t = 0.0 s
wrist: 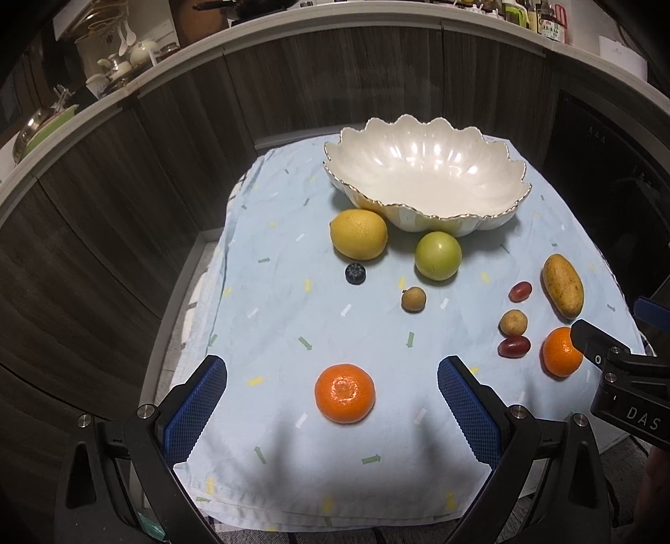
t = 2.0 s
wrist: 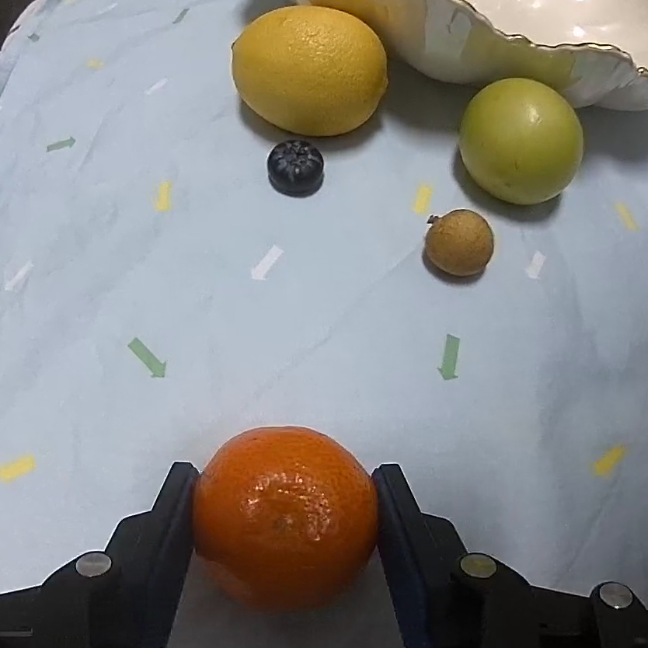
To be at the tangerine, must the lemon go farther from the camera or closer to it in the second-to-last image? closer
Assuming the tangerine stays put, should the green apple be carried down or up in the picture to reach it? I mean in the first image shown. down
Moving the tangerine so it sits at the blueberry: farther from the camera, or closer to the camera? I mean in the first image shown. farther
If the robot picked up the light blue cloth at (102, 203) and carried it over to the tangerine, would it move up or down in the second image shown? down
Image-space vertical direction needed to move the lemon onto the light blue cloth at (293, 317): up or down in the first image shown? down
